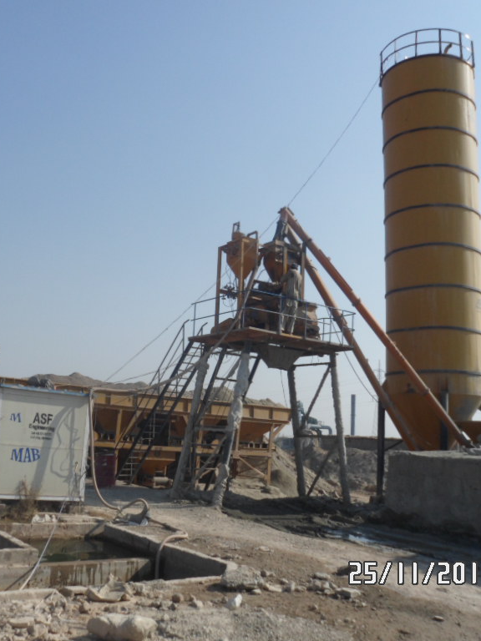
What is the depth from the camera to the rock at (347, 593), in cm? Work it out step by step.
Opposite edges: (336, 591), (361, 596)
Real size parallel to the image plane ~ 25.5 cm
Size in pixels = sqrt((361 - 336)**2 + (596 - 591)**2) = 25 px
Focal length ~ 640 px
Depth = focal length * real size / size in pixels = 640 * 25.5 / 25 = 652.8 cm
